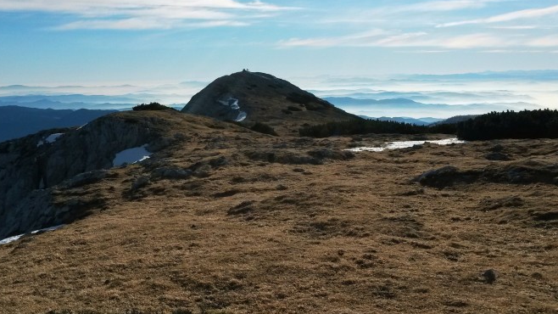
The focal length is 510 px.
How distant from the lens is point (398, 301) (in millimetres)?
11578

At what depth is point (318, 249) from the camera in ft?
49.4

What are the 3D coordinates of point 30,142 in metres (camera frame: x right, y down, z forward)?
(-24.32, -1.33, 47.40)

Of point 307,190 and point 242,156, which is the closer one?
point 307,190

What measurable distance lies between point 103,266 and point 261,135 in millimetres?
29412

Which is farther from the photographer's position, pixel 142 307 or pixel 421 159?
pixel 421 159

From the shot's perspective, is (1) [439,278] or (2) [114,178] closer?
(1) [439,278]

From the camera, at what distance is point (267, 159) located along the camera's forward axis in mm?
30456

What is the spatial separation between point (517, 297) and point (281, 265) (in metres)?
5.60

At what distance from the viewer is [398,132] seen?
144 ft

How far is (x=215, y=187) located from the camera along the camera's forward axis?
24.5 meters

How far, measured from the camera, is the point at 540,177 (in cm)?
2107

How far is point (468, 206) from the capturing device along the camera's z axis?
1914 cm

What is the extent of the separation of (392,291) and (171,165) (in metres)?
19.4

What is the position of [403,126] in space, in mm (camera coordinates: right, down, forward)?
(10773, -2662, 45314)

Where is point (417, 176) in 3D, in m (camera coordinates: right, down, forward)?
(6.22, 0.88, 23.61)

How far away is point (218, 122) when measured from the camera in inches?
1963

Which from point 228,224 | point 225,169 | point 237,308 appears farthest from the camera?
point 225,169

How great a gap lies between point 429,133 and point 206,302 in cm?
3441

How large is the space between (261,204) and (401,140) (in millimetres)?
20489

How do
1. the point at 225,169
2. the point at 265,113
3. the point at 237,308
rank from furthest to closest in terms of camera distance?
the point at 265,113 > the point at 225,169 > the point at 237,308

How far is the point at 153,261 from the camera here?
14.8 metres

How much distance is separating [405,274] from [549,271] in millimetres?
3306
